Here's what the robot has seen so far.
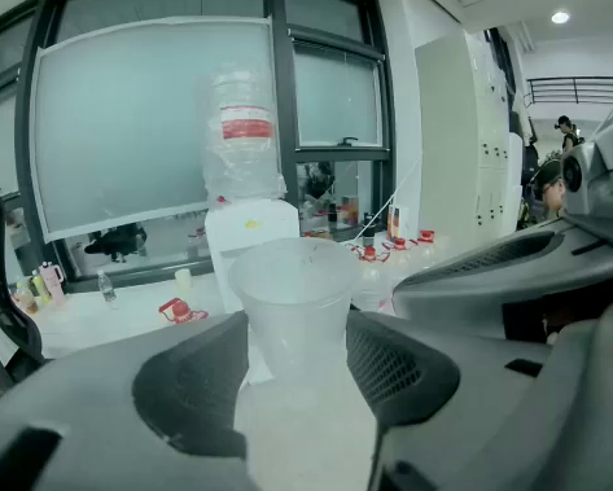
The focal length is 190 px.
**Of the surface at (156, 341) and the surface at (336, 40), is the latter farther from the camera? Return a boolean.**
True

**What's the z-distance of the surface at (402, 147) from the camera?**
1331 mm.

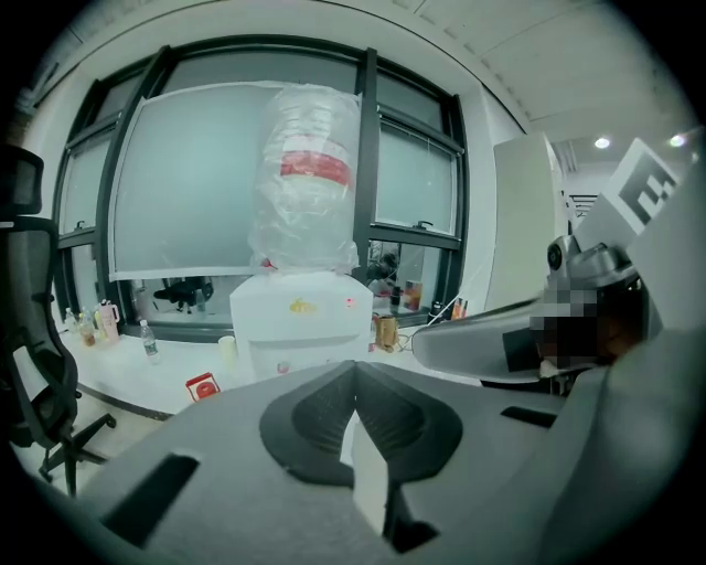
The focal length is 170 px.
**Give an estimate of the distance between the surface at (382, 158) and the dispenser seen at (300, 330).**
1095 mm.

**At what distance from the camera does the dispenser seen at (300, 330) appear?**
322 mm.

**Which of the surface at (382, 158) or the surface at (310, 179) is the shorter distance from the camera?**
The surface at (310, 179).

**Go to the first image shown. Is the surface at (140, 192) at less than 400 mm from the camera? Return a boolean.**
False

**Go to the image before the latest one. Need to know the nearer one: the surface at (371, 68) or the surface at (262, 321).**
The surface at (262, 321).

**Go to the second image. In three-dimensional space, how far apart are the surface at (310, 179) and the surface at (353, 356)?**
420 mm.

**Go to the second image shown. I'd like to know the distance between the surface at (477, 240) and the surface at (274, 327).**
1434 mm.

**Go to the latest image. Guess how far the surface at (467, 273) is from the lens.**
1204 mm.

